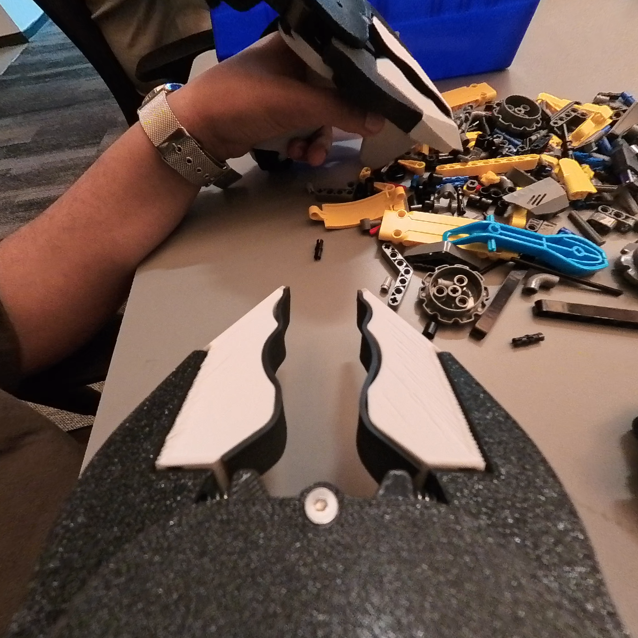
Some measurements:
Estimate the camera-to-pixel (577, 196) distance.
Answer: ~7.7 inches
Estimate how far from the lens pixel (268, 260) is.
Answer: ~8.7 inches
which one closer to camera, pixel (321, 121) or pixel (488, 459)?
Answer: pixel (488, 459)
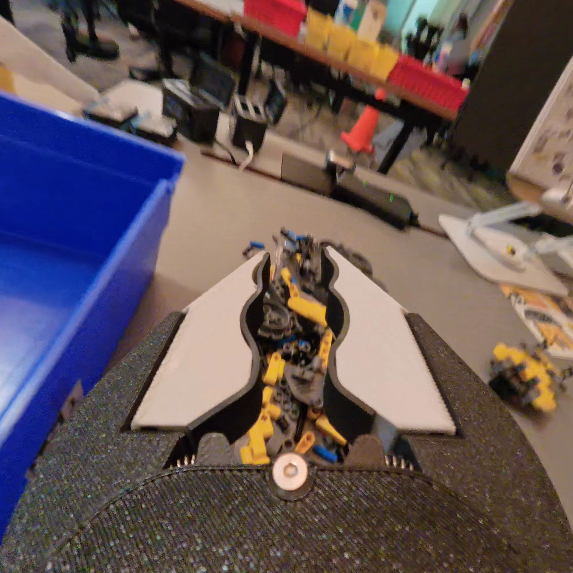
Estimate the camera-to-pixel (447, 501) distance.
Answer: ~1.9 inches
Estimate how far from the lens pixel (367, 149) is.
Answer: ~116.9 inches
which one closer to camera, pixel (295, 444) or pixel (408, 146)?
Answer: pixel (295, 444)
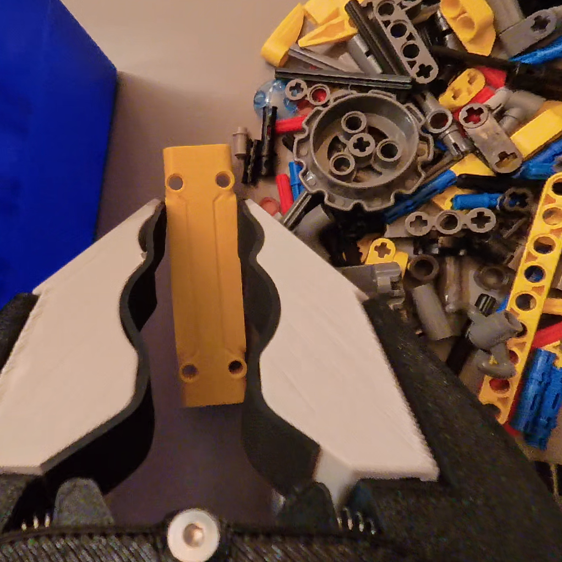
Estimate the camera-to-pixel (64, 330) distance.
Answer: ~3.2 inches
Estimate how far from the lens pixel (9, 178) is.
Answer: ~4.5 inches
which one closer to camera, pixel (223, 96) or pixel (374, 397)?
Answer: pixel (374, 397)
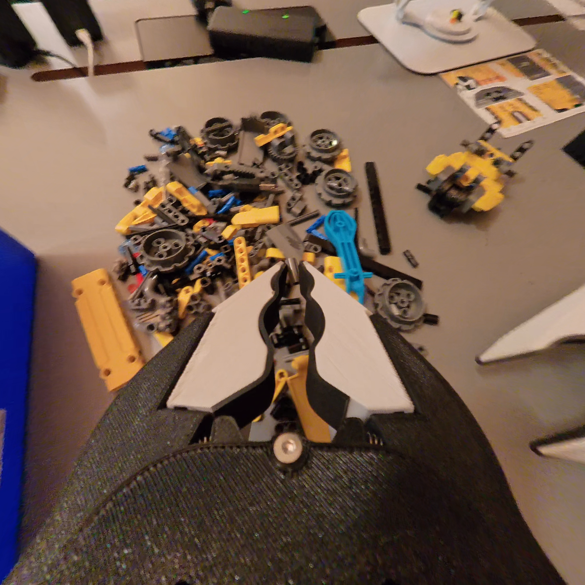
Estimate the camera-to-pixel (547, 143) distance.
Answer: ~11.0 inches
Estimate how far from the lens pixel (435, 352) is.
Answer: ~7.2 inches
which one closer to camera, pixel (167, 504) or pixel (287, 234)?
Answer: pixel (167, 504)
